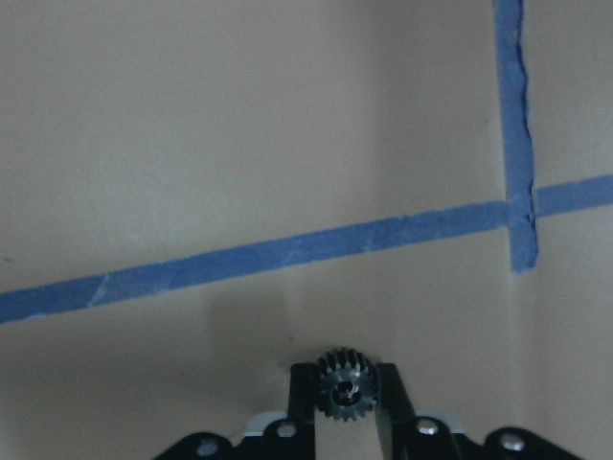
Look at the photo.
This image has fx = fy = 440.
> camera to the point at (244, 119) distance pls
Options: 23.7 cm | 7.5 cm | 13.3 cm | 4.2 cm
13.3 cm
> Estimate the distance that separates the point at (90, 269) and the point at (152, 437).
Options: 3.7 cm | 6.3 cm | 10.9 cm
6.3 cm
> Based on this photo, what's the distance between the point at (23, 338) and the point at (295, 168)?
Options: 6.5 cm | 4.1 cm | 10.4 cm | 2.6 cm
10.4 cm
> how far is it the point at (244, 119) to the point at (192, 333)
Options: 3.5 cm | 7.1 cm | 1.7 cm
7.1 cm
